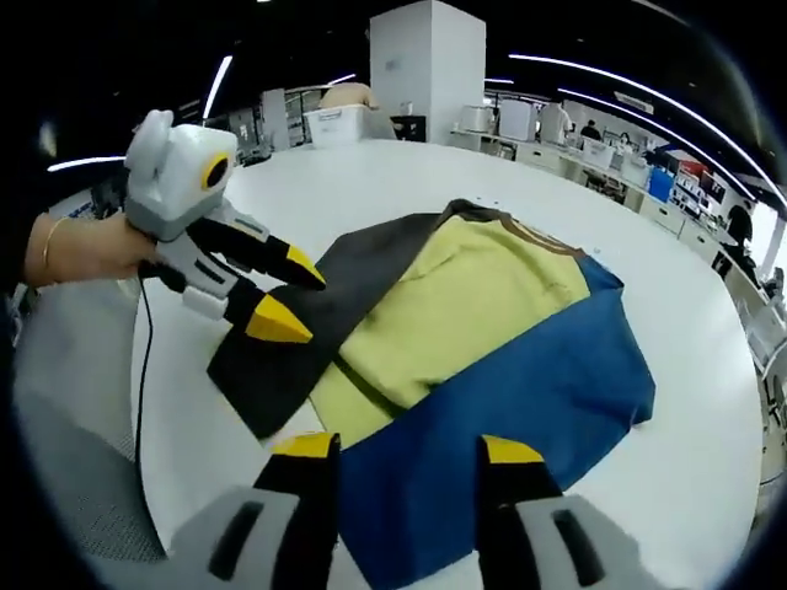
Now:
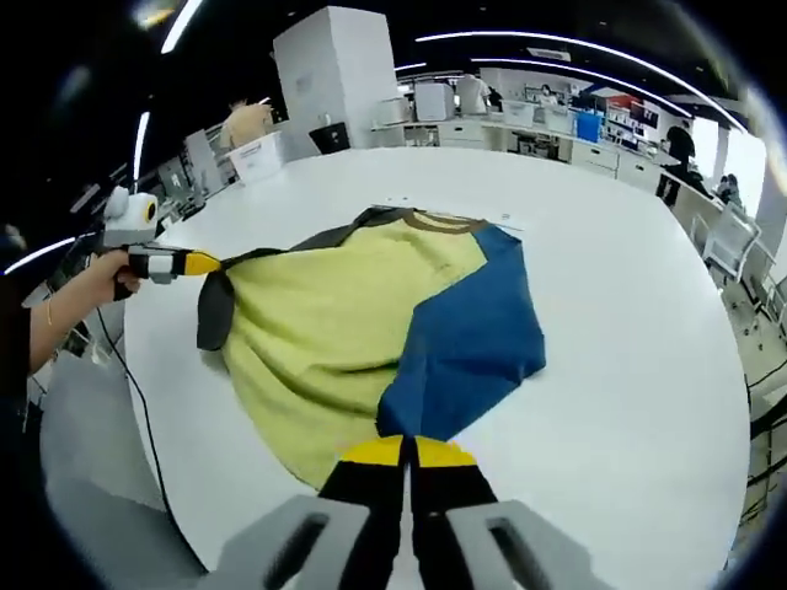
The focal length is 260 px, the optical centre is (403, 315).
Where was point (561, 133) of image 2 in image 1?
[634, 184]
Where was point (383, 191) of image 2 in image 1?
[466, 190]
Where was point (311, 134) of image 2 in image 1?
[392, 119]
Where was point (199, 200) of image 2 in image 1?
[265, 153]
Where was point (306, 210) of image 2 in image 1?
[386, 185]
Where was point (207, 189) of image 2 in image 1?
[273, 147]
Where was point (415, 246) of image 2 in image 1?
[518, 255]
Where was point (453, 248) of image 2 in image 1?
[557, 269]
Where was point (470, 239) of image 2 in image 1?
[573, 263]
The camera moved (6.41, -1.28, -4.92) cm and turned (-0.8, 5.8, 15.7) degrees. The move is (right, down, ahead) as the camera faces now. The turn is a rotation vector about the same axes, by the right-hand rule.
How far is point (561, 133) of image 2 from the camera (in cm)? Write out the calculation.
Same point in image 1: (634, 184)
Lens distortion: too large to triangulate
Depth ≈ 137.9 cm
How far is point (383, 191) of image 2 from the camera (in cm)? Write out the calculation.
Same point in image 1: (466, 190)
Lens distortion: too large to triangulate
Depth ≈ 53.9 cm
